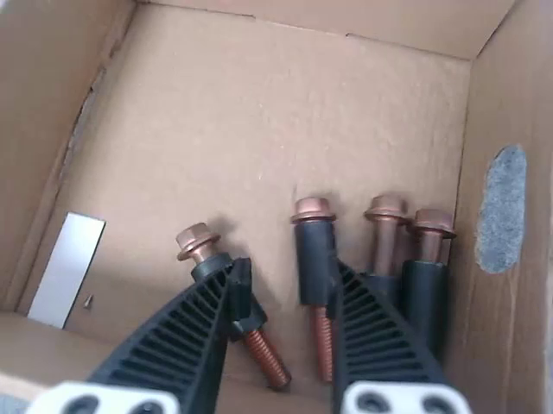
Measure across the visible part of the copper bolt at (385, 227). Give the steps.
Actual size ≈ 3.4 cm
Edge pixels: (385, 195), (385, 275)
Apparent size = 275 - 195 = 80 px
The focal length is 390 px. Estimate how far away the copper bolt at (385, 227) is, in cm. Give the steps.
Depth = focal length × actual size / apparent size = 390 × 3.4 / 80 = 16.6 cm
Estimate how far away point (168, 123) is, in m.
0.189
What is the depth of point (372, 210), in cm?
16.6
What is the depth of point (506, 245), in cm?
13.6
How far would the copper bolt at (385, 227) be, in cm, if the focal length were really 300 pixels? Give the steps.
Depth = focal length × actual size / apparent size = 300 × 3.4 / 80 = 12.8 cm
